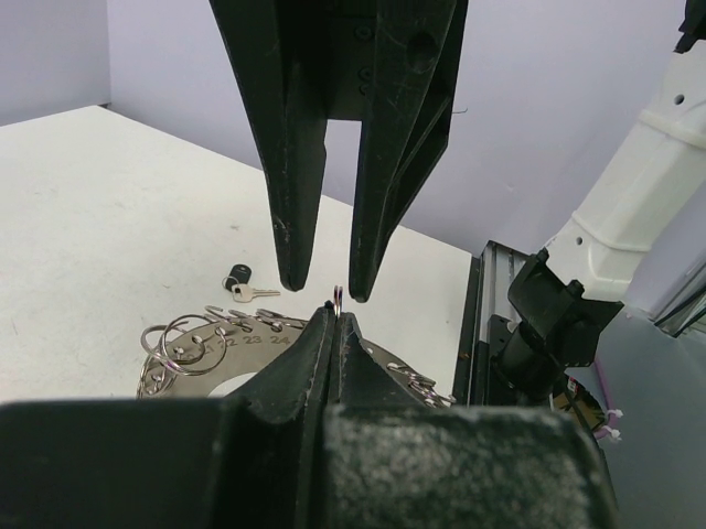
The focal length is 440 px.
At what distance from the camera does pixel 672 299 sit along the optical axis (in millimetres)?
652

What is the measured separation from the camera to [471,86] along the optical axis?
61.5 cm

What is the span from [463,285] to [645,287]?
0.307 meters

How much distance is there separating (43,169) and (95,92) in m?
0.278

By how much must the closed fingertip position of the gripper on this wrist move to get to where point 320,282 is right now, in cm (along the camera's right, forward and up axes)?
(-3.1, 37.5, 0.1)

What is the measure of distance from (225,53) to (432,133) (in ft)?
2.119

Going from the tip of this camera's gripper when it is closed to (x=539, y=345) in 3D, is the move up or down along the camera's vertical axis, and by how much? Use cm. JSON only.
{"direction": "down", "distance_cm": 5.7}

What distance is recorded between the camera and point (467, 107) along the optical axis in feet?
2.070

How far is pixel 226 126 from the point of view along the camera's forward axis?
2.481 ft

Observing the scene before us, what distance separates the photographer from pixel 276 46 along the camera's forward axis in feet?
0.387

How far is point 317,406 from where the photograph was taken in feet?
0.246

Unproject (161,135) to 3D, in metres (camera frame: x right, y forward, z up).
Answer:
(-0.320, 0.729, 0.228)

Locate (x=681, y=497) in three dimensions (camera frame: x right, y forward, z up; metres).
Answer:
(0.316, 0.411, -0.218)

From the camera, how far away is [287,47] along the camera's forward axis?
121 mm

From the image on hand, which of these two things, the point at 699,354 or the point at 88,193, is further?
the point at 699,354

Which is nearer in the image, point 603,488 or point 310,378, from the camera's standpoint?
point 603,488

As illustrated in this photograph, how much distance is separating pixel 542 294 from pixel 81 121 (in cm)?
72.6

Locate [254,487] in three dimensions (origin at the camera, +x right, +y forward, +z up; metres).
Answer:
(-0.010, 0.045, -0.023)

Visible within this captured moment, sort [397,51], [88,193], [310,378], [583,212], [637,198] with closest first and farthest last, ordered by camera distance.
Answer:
[310,378], [397,51], [637,198], [583,212], [88,193]

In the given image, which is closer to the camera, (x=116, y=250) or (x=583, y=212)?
(x=583, y=212)

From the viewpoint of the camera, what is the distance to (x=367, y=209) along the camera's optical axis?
0.436 ft

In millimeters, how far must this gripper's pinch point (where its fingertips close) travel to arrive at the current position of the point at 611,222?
288

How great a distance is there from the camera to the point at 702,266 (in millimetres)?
615

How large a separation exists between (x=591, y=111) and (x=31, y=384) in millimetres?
699

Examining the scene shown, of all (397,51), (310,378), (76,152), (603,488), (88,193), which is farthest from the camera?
(76,152)

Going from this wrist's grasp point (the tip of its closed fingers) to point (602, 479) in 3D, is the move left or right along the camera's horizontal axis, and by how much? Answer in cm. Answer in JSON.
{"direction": "right", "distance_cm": 2.3}

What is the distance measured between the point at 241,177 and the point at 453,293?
1.219 ft
